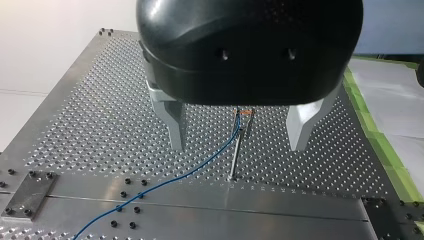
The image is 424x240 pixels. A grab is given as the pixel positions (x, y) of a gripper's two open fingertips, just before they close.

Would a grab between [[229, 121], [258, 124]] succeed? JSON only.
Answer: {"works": true}

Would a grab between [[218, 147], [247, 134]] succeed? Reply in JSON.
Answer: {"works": false, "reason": "misses"}

